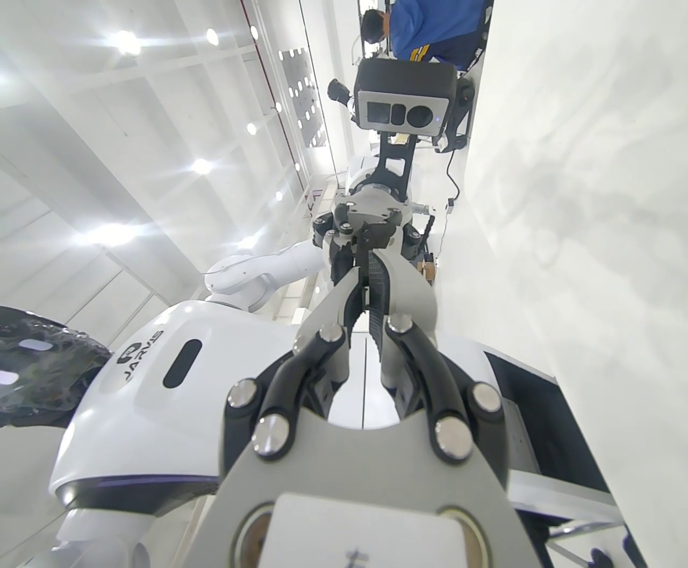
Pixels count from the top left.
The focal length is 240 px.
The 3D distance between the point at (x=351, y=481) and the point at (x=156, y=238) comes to 5.06m.
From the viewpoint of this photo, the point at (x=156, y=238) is 3.83m away.
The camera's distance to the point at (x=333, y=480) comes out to 0.05m.
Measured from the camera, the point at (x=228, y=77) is 4.87m away.
